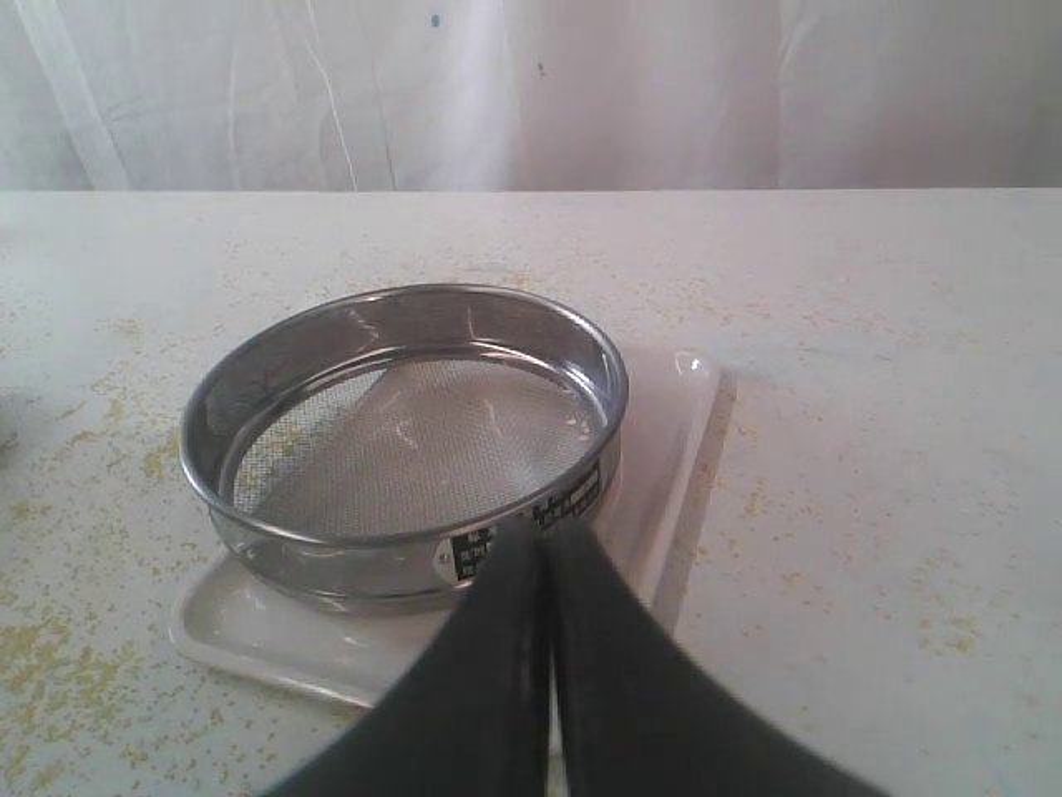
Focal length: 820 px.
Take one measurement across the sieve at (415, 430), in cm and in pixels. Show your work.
Physical size ≈ 20.0 cm
Edge pixels: (221, 539), (600, 328)
Apparent size = √((600 - 221)² + (539 - 328)²) = 434 px
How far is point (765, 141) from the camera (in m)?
0.748
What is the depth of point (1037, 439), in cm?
39.0
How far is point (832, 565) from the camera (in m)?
0.339
